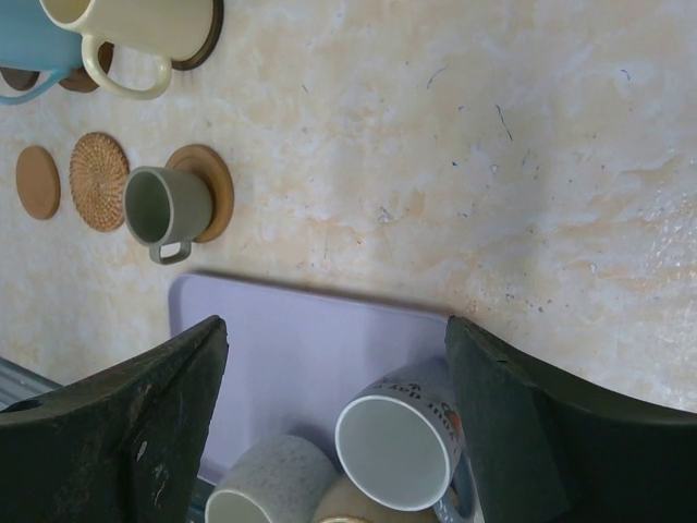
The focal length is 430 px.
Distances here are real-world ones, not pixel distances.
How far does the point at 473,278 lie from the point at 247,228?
199mm

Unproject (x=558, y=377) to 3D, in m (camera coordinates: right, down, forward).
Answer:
(0.045, 0.024, 0.091)

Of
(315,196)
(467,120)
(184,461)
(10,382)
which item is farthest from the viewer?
(10,382)

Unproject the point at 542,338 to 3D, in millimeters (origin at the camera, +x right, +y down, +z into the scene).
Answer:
(124, 47, 271)

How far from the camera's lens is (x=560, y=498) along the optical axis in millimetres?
72

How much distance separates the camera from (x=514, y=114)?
10.20 inches

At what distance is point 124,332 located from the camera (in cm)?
49.3

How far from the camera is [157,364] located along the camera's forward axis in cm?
9.7

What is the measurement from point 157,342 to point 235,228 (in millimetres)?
180

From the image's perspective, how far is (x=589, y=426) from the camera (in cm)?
6.3

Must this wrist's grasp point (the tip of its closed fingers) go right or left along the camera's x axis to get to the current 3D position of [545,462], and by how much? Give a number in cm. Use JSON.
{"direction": "right", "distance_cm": 4.0}

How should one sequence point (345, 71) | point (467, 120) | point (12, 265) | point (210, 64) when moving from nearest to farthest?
point (467, 120), point (345, 71), point (210, 64), point (12, 265)

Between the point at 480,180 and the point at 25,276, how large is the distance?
2.042ft

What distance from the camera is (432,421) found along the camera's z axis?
0.22m

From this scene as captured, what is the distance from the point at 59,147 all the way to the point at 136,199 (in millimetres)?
221

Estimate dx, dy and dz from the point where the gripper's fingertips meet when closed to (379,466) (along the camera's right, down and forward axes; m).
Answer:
(0.021, 0.094, 0.092)

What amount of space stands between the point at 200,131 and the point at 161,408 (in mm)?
342

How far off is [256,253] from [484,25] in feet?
0.80

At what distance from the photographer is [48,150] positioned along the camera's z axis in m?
0.51

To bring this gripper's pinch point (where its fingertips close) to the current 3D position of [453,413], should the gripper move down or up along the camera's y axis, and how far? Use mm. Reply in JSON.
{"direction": "down", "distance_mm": 62}

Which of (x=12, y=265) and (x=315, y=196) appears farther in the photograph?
(x=12, y=265)

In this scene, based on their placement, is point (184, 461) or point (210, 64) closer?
point (184, 461)

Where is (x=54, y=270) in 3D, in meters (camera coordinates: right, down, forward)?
(-0.380, 0.007, 0.546)

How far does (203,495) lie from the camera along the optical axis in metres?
0.46

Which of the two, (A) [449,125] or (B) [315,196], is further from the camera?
(B) [315,196]

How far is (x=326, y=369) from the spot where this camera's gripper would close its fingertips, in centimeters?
21.8

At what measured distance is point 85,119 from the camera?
466 millimetres
